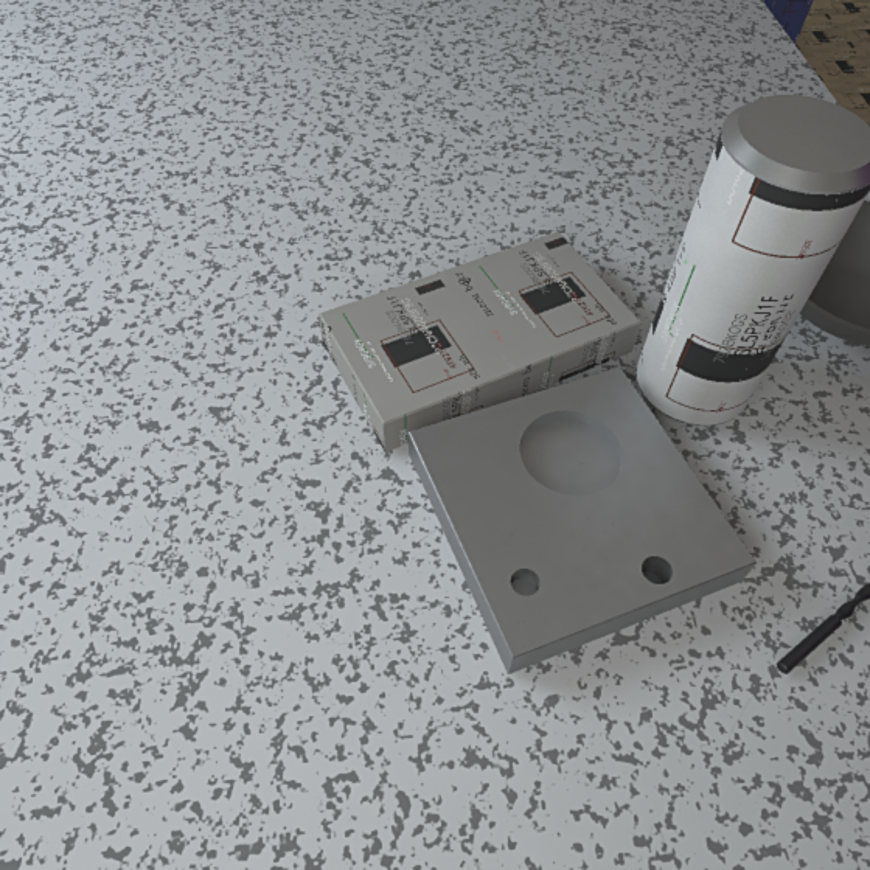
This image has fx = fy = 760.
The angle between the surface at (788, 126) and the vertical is 90 degrees.
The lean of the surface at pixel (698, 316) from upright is 0 degrees.
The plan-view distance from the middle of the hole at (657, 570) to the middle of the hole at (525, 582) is 5 cm.
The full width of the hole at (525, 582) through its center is 1 cm.
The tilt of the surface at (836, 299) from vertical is 90 degrees.
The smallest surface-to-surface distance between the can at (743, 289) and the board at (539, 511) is 1 cm.
